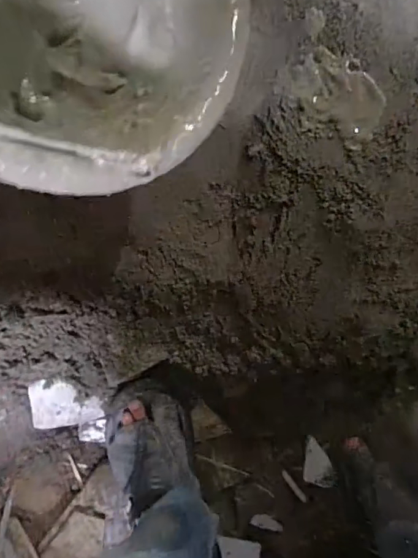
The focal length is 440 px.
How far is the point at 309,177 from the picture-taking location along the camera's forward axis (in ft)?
1.471

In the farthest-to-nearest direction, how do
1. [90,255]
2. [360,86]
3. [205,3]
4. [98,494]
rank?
1. [98,494]
2. [90,255]
3. [360,86]
4. [205,3]

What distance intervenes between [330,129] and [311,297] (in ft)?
0.557

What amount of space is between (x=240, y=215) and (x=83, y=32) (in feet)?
0.689

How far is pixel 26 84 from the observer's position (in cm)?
32.4

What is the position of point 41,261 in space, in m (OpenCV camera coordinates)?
(-0.180, -0.018, 0.483)

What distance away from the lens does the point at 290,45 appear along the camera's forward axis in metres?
0.435

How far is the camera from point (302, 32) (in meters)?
0.433

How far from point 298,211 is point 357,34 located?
0.574 feet

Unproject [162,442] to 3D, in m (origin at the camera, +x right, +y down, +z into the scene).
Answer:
(-0.056, 0.199, 0.527)

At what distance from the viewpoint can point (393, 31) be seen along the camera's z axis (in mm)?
426

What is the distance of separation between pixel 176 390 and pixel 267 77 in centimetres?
37.2

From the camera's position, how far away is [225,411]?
1.871 feet

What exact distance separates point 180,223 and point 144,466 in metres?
0.298

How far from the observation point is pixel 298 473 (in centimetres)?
56.4

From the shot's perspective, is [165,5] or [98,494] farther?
[98,494]

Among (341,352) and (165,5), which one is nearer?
(165,5)

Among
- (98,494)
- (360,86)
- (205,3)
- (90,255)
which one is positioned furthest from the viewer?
(98,494)

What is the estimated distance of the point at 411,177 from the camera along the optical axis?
1.449ft

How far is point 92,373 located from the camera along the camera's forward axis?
51.6cm

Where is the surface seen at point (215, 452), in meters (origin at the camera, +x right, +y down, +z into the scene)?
(0.009, 0.231, 0.572)

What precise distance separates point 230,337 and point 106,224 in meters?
0.180

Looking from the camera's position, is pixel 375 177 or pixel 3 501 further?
pixel 3 501
